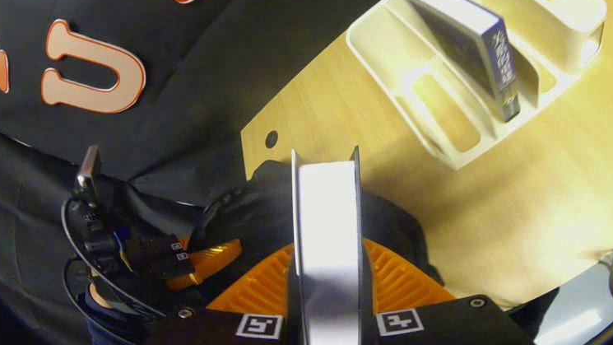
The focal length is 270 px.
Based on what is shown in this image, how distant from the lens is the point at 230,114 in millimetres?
777

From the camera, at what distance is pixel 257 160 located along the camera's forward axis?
30.34 inches

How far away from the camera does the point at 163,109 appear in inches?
24.99

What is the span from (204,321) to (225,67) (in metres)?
0.645

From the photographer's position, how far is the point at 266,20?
490mm

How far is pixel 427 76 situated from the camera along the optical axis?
0.421 meters

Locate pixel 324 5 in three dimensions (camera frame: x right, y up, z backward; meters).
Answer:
(0.038, 0.436, -0.493)

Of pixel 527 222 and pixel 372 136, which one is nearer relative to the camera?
pixel 527 222

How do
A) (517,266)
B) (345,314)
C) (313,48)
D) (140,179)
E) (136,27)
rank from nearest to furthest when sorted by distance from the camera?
(345,314) < (517,266) < (136,27) < (313,48) < (140,179)

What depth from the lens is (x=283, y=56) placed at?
24.43 inches

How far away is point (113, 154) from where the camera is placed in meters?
0.716

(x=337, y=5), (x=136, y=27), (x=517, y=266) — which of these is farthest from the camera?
(x=337, y=5)

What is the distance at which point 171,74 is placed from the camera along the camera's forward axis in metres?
0.536

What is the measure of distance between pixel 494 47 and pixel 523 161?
22.8 cm

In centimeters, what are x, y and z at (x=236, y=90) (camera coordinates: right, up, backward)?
(-20.0, 25.4, -68.7)

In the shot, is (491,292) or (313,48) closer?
(491,292)

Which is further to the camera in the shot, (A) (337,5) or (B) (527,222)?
(A) (337,5)

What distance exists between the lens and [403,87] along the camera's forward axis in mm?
449

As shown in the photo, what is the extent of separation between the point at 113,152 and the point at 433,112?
0.926 m

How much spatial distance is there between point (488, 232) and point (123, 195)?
3.633 ft

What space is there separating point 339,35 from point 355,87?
0.660 ft

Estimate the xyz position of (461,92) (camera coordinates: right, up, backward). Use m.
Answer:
(0.267, 0.147, -0.376)

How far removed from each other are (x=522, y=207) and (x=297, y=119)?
56.3 centimetres
